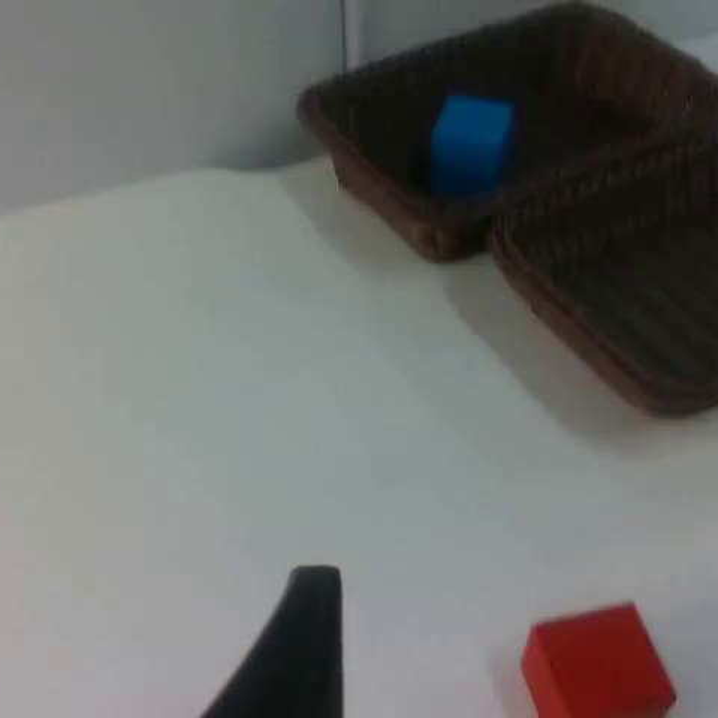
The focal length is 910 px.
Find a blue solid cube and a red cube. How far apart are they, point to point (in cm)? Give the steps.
Blue solid cube: pixel (473, 127), depth ~ 65.1 cm
Red cube: pixel (590, 664), depth ~ 40.9 cm
Offset in the image plane ~ 30.4 cm
Depth offset = 65.1 - 40.9 = 24.2 cm
Total distance = sqrt(offset in the image plane**2 + depth offset**2) = sqrt(30.4**2 + 24.2**2) = 38.9 cm
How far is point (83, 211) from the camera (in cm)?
71.4
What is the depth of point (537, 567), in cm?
49.6
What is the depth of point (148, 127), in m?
0.71
